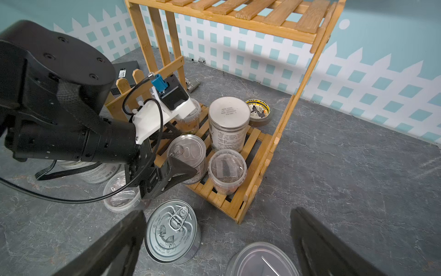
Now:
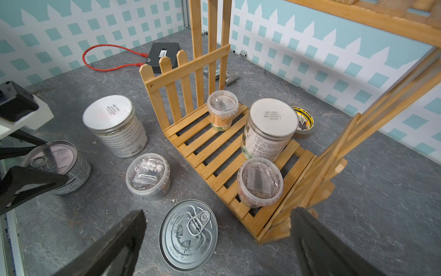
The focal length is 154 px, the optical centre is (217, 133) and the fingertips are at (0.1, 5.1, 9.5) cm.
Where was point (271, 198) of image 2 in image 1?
[238, 180]
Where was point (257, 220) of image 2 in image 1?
[234, 204]
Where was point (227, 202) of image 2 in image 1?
[205, 195]
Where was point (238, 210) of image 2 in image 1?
[216, 200]
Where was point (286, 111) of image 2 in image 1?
[239, 105]
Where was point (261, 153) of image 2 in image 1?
[227, 145]
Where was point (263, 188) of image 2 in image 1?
[230, 173]
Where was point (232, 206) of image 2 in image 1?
[210, 198]
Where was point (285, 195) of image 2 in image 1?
[252, 176]
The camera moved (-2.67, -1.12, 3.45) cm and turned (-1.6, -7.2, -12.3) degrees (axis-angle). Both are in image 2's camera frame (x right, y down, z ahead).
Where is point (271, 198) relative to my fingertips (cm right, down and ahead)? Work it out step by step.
Same point in image 1: (238, 180)
Lens distortion: small
Without the rotation = (238, 180) rotated by (1.6, 7.2, 12.3) degrees = (247, 182)
Parallax in x = 247 − 271 = -24 px
Pixels from centre = 247 − 217 = 30 px
Depth = (focal length × move right − pixels from centre × move ahead) ÷ parallax = (154 × (-2.67) − 30 × 3.45) ÷ (-24) = (-411.18 − 103.5) ÷ (-24) = -514.68 ÷ (-24) = 21.4 cm
Right of the camera ≈ 7.6 cm
Down from the camera ≈ 8.5 cm
From the fingertips = (right, down, depth) − fingertips = (7.6, 8.5, 21.4) − (0.1, 5.1, 9.5) = (7.5, 3.4, 11.9) cm
Between the fingers? no
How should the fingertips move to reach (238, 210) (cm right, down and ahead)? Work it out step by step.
Same point in image 1: (216, 200)
Lens distortion: small, but non-square pixels can throw off triangulation
Depth by eye ≈ 27.4 cm
Right of the camera ≈ 3.8 cm
Down from the camera ≈ 12.7 cm
From the fingertips = (right, down, depth) − fingertips = (3.8, 12.7, 27.4) − (0.1, 5.1, 9.5) = (3.7, 7.6, 17.9) cm
Between the fingers? no
